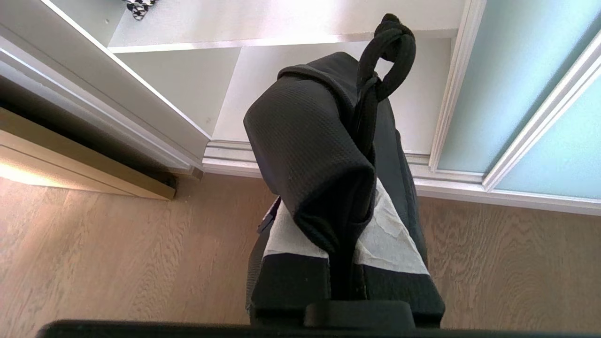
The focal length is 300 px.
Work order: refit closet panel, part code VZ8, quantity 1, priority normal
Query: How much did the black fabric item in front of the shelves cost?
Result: The photo doesn't show what it cost, so I can't tell.
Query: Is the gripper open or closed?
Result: It looks closed, with its jaws together around the black fabric item or right up against it.
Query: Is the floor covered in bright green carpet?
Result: No, the floor is brown and looks like wood.
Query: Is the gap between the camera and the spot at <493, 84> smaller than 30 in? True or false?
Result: true
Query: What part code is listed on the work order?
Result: VZ8
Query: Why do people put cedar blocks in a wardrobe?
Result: Cedar gives off a scent that helps keep moths away from clothes.
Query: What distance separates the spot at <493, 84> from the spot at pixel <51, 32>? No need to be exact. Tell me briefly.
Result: I get 34 in.
